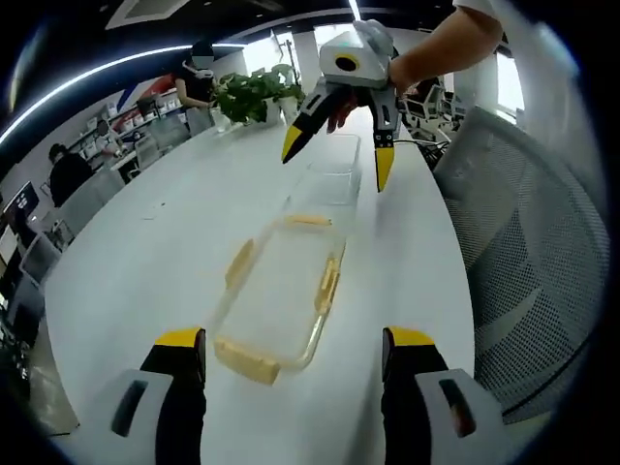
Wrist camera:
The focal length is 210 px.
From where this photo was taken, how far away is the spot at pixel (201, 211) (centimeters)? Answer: ~35.4 cm
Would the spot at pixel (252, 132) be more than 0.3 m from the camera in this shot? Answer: yes
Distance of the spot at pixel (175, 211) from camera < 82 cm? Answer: yes
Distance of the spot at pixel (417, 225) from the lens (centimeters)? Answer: ~24.9 cm
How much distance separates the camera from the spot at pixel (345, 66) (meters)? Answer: ~0.167 m
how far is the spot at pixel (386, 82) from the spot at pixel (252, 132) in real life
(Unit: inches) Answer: ~27.1 in
